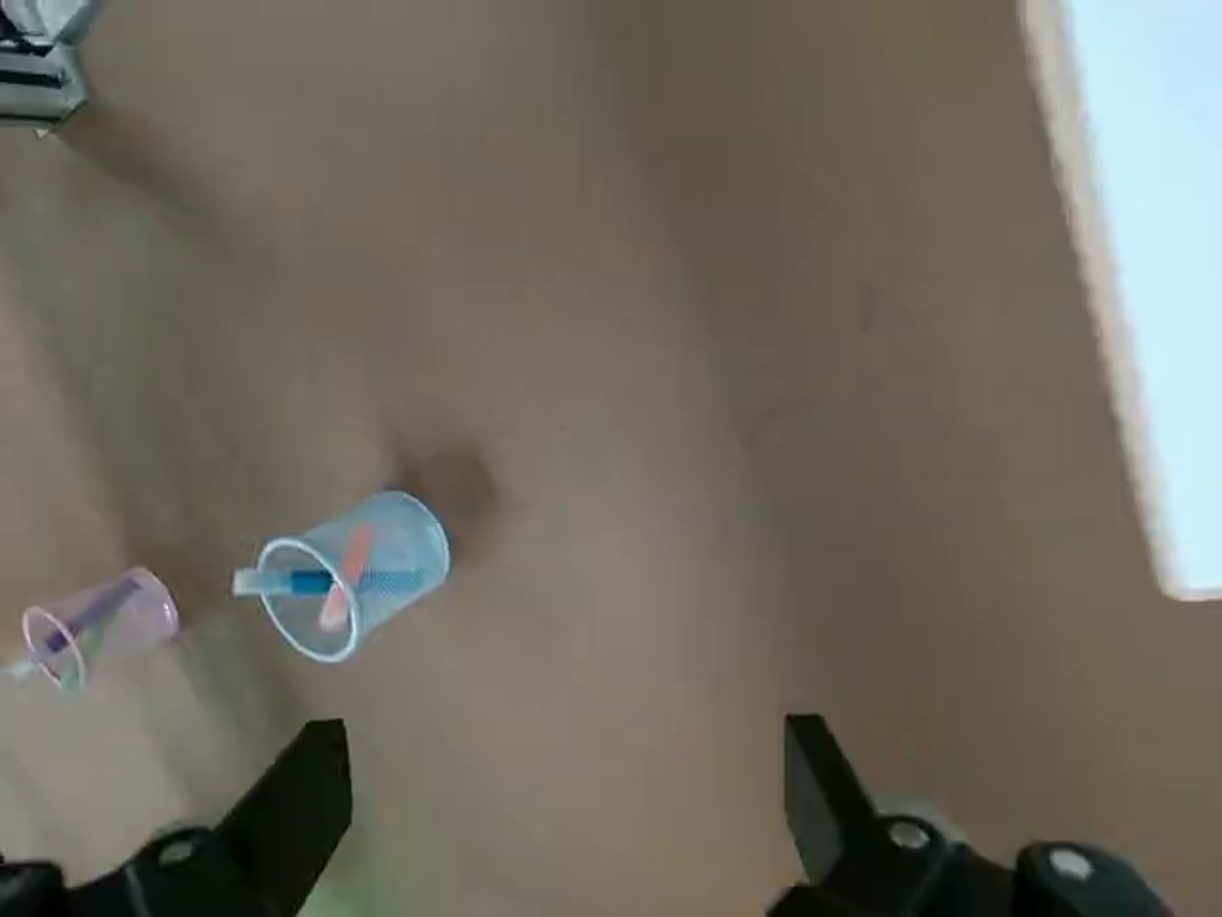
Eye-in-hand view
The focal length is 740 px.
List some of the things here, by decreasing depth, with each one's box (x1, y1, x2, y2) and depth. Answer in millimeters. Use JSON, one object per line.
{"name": "clear blue plastic cup", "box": [258, 491, 451, 663], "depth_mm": 490}
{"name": "blue marker", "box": [233, 567, 422, 596], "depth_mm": 478}
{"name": "orange marker", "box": [319, 525, 372, 630], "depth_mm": 477}

